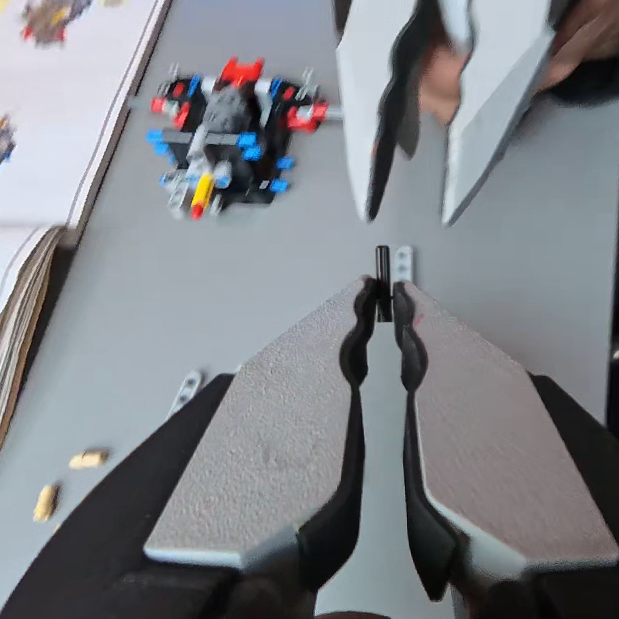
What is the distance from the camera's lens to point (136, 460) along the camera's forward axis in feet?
0.269

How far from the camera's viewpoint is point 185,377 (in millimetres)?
237

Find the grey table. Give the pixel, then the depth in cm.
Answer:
(498,284), 22.9 cm

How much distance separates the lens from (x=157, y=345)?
0.248 metres

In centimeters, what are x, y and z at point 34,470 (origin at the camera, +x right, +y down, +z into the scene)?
(-11.4, 7.0, 22.8)

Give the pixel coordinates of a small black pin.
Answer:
(381, 281)

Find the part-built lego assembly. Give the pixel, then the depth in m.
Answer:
(233, 139), 0.253 m

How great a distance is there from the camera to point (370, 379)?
218mm

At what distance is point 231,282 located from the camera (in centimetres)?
25.9

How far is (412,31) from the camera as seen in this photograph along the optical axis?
168mm

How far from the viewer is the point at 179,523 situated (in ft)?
0.232

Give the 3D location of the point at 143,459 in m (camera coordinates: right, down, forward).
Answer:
(-0.025, 0.024, 0.082)

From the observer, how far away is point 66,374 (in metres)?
0.249
